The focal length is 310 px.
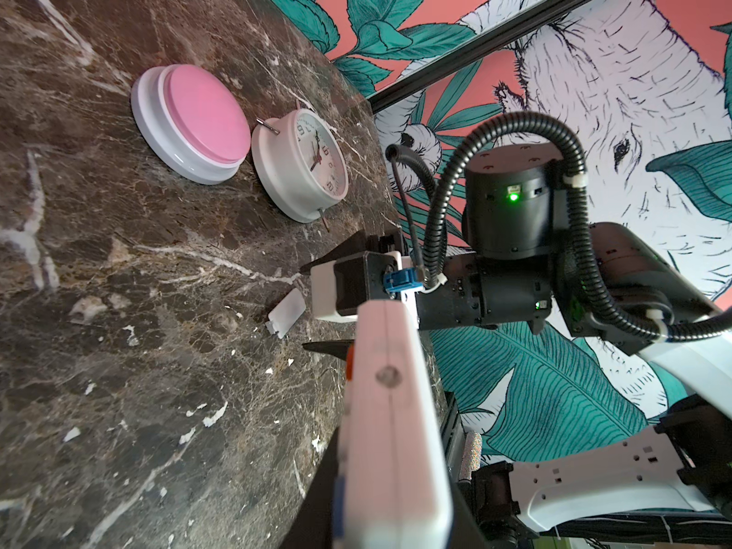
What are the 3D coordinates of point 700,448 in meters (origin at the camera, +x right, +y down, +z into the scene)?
(0.335, 0.162, 0.298)

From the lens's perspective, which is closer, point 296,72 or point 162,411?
point 162,411

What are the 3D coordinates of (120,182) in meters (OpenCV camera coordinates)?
(-0.160, -0.057, 0.206)

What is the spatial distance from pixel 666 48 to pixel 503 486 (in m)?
0.792

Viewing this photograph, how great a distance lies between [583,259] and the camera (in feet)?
0.582

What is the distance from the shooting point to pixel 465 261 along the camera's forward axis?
0.244 meters

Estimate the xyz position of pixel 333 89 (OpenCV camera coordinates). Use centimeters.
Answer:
(-5.9, -31.8, 55.9)

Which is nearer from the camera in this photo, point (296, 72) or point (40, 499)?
point (40, 499)

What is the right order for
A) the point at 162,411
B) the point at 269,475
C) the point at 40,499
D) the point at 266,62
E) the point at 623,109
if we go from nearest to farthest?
the point at 40,499, the point at 162,411, the point at 269,475, the point at 266,62, the point at 623,109

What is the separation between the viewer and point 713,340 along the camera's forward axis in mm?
198

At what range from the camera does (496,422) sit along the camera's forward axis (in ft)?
2.433

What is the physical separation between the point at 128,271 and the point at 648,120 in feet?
2.778

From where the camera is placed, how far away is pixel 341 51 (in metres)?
0.615

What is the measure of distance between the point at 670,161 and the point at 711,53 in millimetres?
185

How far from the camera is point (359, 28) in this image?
1.880 feet

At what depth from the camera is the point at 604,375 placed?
639mm

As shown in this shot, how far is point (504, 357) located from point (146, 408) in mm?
710

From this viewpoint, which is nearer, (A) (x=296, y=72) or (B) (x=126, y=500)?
(B) (x=126, y=500)

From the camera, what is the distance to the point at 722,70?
0.521m

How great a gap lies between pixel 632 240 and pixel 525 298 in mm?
85

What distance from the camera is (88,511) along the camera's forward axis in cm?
16.2

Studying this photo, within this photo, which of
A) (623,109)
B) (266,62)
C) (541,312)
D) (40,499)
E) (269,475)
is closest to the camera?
(40,499)

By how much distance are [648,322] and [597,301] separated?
0.037 meters
